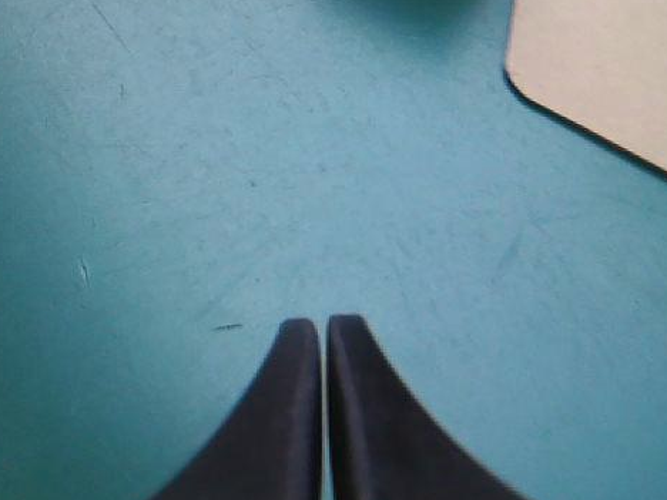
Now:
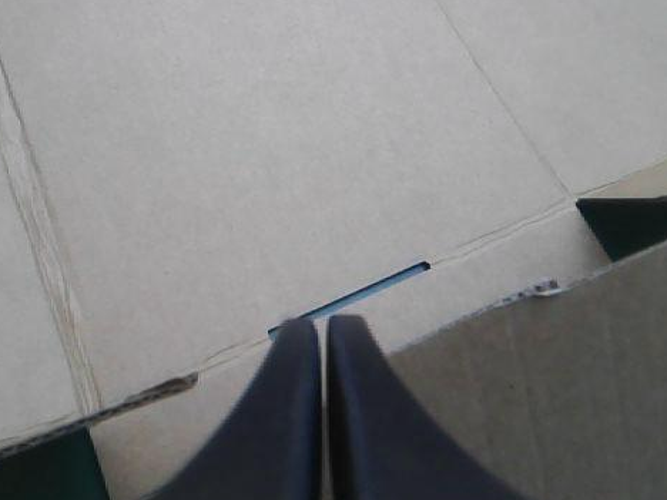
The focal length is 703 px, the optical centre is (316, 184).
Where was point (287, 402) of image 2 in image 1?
on the gripper
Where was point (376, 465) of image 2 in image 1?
on the gripper
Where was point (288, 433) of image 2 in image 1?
on the gripper
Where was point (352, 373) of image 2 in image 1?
on the gripper
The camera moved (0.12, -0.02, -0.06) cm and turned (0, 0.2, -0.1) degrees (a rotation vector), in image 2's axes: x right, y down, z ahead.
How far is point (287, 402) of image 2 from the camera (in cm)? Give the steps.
In image 1: it moves with the camera, so can't triangulate
Estimated depth ≈ 8.8 cm
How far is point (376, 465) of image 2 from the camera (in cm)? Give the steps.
In image 1: it moves with the camera, so can't triangulate
Estimated depth ≈ 7.4 cm
